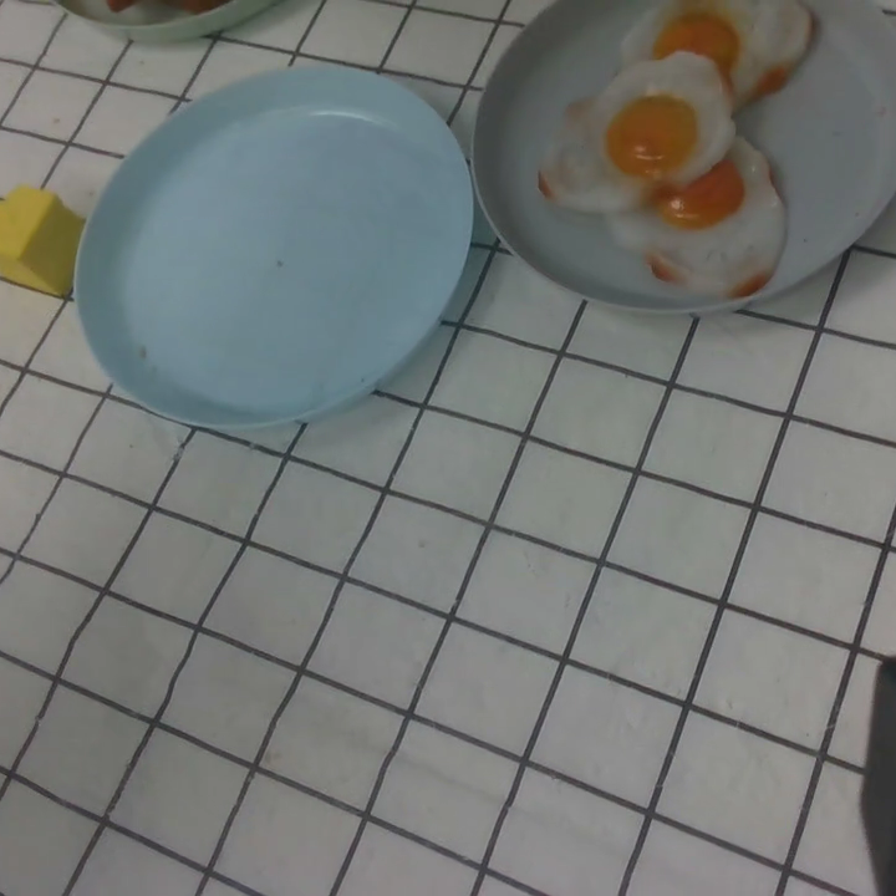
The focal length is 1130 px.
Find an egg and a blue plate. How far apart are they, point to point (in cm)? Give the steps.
Egg: pixel (645, 135), depth ≈ 47.9 cm
Blue plate: pixel (274, 247), depth ≈ 52.2 cm
Offset across the image ≈ 17.0 cm
Depth offset = 52.2 − 47.9 = 4.3 cm
Straight-line distance = √(offset across the image² + depth offset²) = √(17.0² + 4.3²) = 17.5 cm
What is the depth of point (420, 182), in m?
0.517
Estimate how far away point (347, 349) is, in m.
0.493
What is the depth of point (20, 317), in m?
0.545
